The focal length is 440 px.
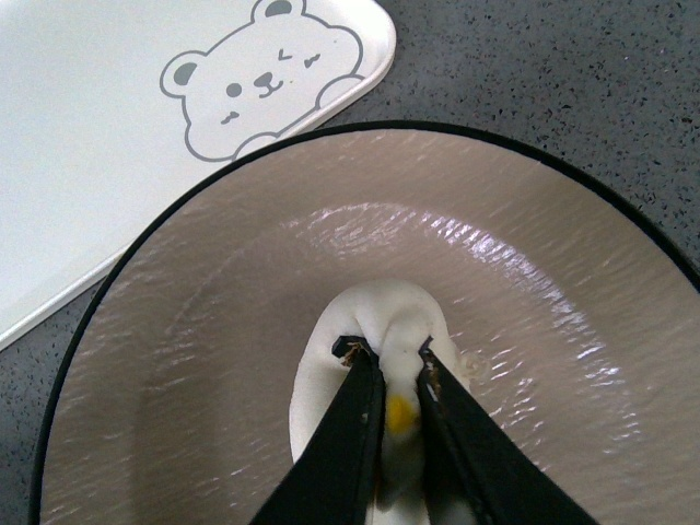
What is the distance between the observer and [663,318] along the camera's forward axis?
122 mm

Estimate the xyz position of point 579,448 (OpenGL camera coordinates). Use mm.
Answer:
(68, -54, -129)

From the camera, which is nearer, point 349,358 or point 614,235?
point 349,358

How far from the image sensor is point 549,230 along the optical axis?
0.461ft

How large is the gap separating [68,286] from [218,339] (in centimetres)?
10.2

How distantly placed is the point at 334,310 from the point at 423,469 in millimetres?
41

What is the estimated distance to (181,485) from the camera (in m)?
0.147

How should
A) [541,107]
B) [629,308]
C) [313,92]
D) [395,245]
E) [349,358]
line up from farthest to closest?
[313,92]
[541,107]
[395,245]
[629,308]
[349,358]

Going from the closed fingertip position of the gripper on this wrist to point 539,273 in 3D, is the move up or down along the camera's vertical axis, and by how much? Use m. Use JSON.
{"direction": "up", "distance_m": 0.020}

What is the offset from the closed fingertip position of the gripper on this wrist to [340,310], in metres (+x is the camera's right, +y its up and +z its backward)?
(-0.011, 0.012, -0.002)

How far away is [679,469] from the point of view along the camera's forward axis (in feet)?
0.369

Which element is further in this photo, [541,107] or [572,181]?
[541,107]

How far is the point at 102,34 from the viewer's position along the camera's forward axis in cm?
29.1

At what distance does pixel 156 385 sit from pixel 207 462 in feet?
0.106

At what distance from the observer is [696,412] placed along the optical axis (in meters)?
0.114

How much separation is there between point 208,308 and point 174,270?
1.9 cm

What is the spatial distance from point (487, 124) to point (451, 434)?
0.174 m

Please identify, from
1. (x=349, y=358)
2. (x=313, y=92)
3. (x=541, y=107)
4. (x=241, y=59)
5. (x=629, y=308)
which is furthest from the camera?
(x=241, y=59)

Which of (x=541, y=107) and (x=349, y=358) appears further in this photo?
(x=541, y=107)

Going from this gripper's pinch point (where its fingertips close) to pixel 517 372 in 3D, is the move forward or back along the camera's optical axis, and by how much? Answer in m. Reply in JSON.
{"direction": "forward", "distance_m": 0.042}

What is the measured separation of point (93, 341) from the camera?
15.3cm

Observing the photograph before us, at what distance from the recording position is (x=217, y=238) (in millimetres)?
165

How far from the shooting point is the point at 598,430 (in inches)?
5.01

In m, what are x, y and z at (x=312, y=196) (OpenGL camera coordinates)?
(-0.014, 0.027, -0.164)

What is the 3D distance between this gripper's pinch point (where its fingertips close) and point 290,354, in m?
0.070

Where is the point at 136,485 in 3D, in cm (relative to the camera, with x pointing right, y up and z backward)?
(-7.0, -7.1, -14.3)

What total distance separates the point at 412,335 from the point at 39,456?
0.438 feet
